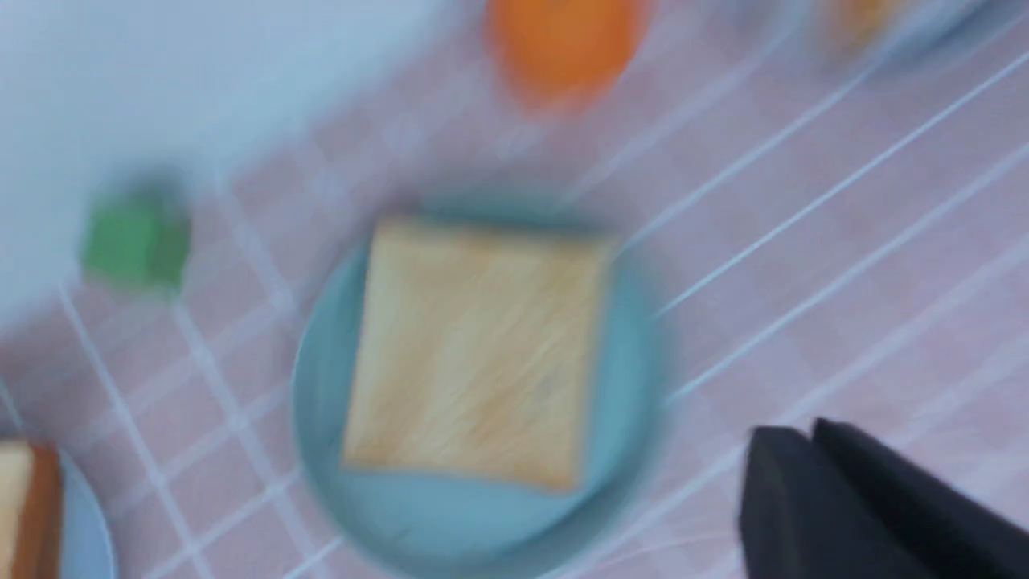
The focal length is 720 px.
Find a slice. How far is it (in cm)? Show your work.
Pixel: (469, 392)
Opposite edges: (361, 335), (591, 368)
Size in the image = √((591 - 361)² + (368 - 335)²) = 232 px
True size ≈ 11.0 cm
Distance = focal length · true size / size in the image = 720 · 11.0 / 232 = 34.1 cm
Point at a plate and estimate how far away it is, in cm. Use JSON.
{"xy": [444, 527], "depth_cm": 37.0}
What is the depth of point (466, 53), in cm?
44.1
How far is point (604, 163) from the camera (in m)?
0.428
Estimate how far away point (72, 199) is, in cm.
35.6
